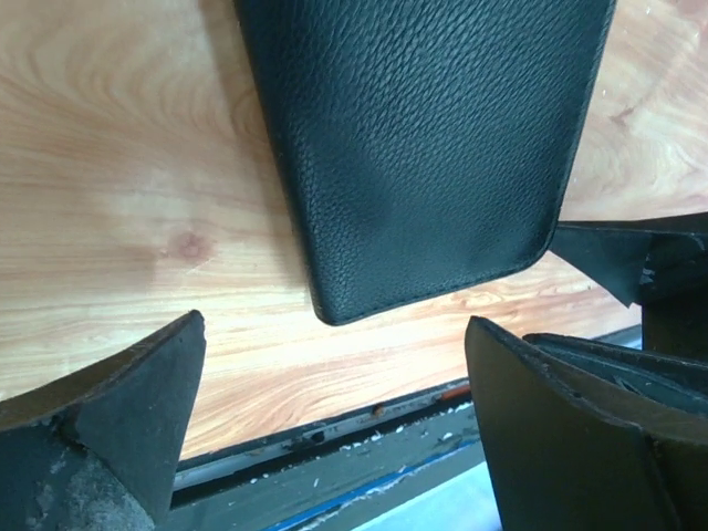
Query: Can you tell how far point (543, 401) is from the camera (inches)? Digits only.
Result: 3.7
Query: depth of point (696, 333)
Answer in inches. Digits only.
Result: 8.8
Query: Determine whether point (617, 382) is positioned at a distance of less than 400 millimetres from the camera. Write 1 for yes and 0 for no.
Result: 1
